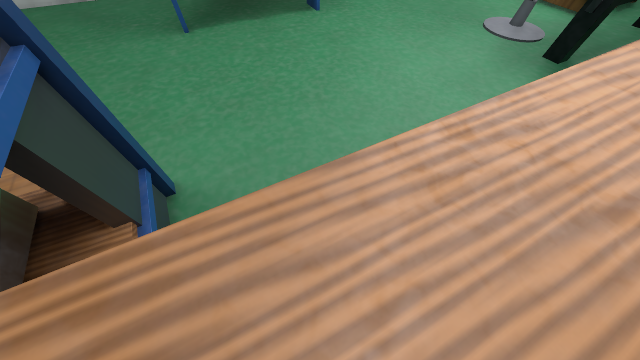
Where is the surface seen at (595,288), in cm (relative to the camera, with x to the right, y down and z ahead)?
(24.1, 9.5, 19.7)

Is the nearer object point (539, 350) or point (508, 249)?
point (539, 350)

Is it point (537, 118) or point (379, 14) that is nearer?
point (537, 118)

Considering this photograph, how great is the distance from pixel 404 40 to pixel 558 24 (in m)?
1.818

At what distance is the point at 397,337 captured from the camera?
17.3 centimetres

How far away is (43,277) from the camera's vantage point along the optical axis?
19.2cm

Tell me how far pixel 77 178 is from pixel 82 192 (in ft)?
0.139

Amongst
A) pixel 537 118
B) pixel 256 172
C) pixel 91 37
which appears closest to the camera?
pixel 537 118

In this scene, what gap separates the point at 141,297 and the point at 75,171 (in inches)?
23.71

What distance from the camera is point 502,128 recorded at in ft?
1.039

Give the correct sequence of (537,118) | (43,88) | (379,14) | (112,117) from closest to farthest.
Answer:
(537,118) → (43,88) → (112,117) → (379,14)

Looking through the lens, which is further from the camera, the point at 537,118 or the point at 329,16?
the point at 329,16

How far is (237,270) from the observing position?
199 mm

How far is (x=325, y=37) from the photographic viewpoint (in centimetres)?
208.4

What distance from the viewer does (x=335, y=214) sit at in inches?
9.16

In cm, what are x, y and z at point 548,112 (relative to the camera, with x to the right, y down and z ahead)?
(34.6, -10.2, 34.0)

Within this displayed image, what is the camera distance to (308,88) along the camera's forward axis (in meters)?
1.605

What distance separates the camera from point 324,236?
219 mm

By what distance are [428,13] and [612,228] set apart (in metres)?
3.081

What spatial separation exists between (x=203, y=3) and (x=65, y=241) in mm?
2871

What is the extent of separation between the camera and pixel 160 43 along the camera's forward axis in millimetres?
1942

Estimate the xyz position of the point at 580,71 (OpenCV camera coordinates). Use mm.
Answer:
(479, -200, 414)

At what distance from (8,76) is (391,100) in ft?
5.245
